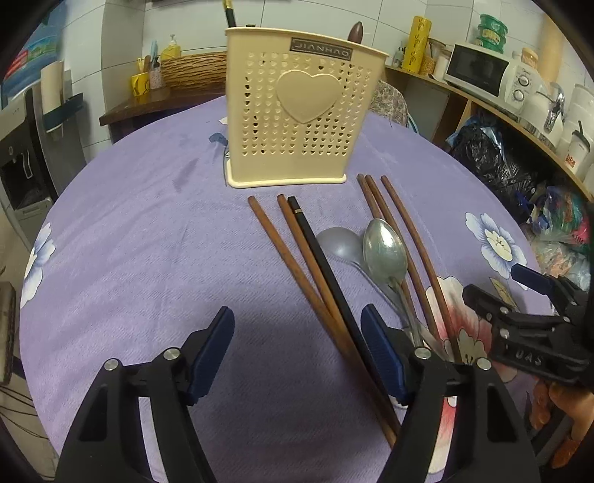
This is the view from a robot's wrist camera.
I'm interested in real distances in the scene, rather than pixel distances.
Any idea how far point x=194, y=197 is from point x=272, y=436?
20.2 centimeters.
Compute the depth of point x=291, y=72 in camera coordinates.
13.9 centimeters.
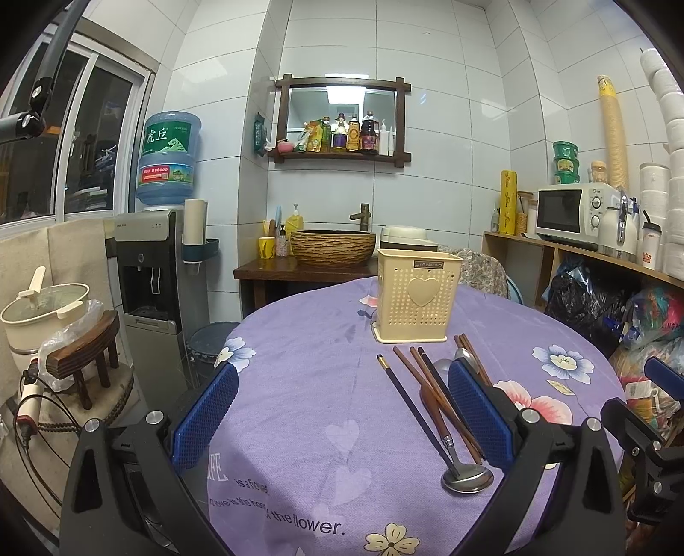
Any idea how far point x=288, y=80 is from point x=145, y=241?
118.3 centimeters.
Compute the depth of point x=390, y=475 in camera coordinates.
19.0 centimeters.
